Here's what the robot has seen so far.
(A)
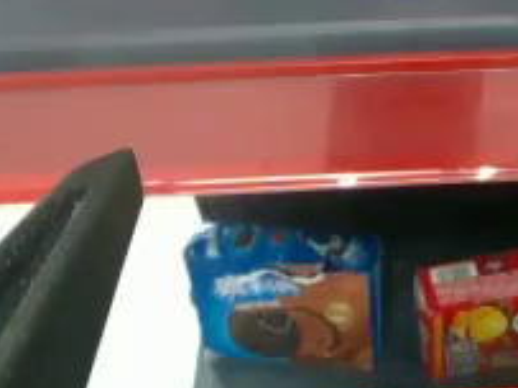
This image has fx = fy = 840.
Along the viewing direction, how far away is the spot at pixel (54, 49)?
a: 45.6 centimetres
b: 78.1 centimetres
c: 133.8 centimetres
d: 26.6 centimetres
d
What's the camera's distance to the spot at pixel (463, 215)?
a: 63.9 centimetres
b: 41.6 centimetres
a
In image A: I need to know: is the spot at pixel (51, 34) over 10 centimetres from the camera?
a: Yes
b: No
a
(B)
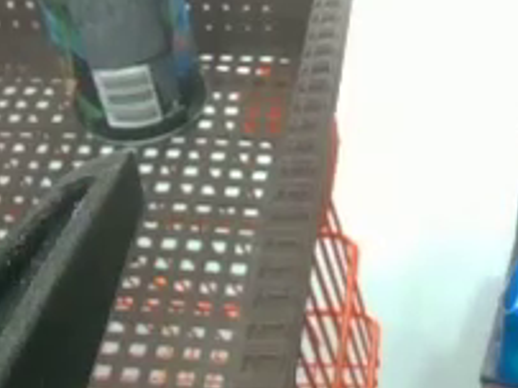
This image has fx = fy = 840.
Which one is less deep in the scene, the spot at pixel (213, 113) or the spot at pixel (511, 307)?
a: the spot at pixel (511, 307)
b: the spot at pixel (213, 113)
b
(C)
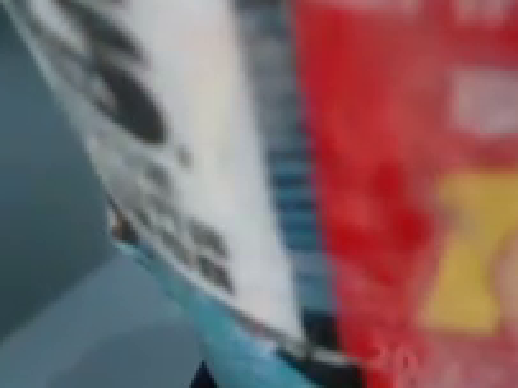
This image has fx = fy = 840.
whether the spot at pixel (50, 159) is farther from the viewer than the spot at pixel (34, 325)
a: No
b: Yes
b
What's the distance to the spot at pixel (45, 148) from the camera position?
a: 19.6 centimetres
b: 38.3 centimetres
b
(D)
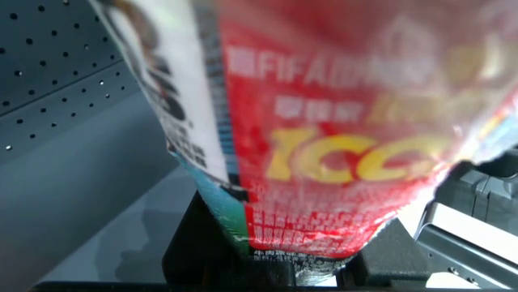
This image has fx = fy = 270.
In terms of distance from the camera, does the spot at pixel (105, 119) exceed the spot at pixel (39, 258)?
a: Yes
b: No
a
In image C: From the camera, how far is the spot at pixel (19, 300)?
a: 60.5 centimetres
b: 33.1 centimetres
b
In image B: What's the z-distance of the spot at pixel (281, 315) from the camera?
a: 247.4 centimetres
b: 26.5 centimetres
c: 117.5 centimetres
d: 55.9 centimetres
b
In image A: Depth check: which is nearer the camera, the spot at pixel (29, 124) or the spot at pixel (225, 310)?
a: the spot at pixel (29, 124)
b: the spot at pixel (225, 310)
a
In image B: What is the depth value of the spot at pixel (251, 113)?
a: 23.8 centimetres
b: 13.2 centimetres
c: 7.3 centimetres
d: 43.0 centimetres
d
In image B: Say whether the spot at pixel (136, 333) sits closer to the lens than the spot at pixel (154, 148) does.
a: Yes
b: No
a
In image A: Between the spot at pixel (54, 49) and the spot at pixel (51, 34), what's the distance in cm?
0.7 centimetres
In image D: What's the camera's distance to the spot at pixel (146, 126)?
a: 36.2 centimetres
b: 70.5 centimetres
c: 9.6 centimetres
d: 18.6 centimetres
a
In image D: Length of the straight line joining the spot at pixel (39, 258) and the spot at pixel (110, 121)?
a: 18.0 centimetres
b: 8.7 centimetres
a
